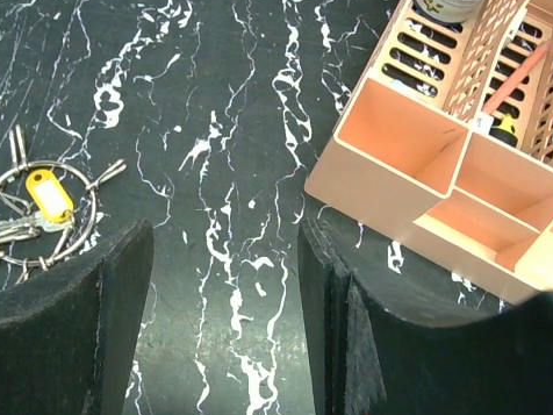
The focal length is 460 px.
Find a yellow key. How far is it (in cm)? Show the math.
Location: (43, 185)
Endpoints: (36, 204), (62, 186)
Apparent size = sqrt((62 - 36)^2 + (204 - 186)^2) = 32 px
Physical size ≈ 2.3 cm
Depth = focal length * physical size / apparent size = 460 * 2.3 / 32 = 33.1 cm
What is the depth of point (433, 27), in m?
0.47
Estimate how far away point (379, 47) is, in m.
0.40
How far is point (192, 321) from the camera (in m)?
0.32
